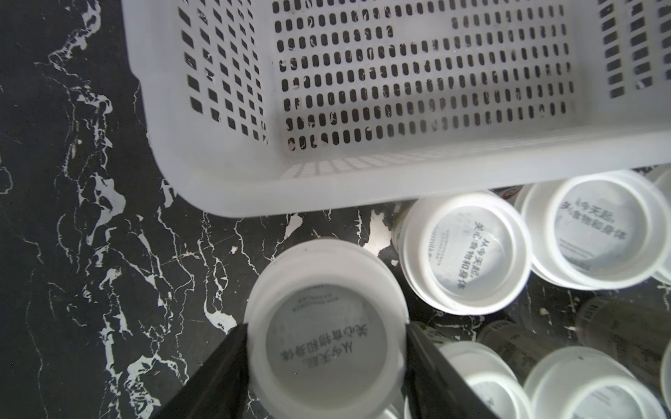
From the viewpoint of this photo, point x=341, y=78 is 20.1 centimetres away.
From the viewpoint of this photo, point x=227, y=292 is 20.2 centimetres away.
From the viewpoint of this photo, point x=435, y=62 is 20.1 centimetres away.
From the viewpoint of this photo, point x=252, y=151 is 15.3 centimetres away.
From the viewpoint of this photo, point x=58, y=241 is 20.0 centimetres away.
